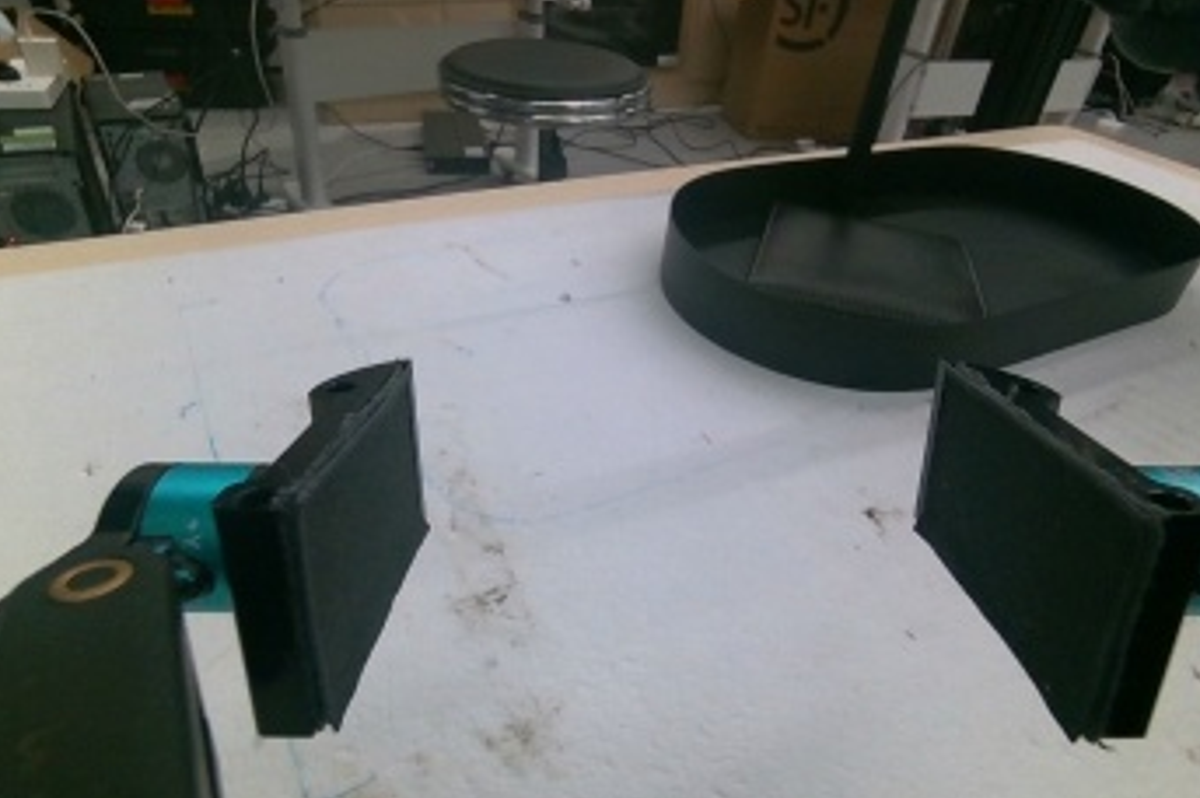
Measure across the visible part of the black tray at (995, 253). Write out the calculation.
True size ≈ 24.4 cm
Edge pixels: (662, 267), (1194, 267)
Size in pixels = 1194 − 662 = 532 px
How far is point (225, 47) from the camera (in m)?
2.166
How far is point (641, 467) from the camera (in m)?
0.242
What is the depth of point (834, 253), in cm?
35.3
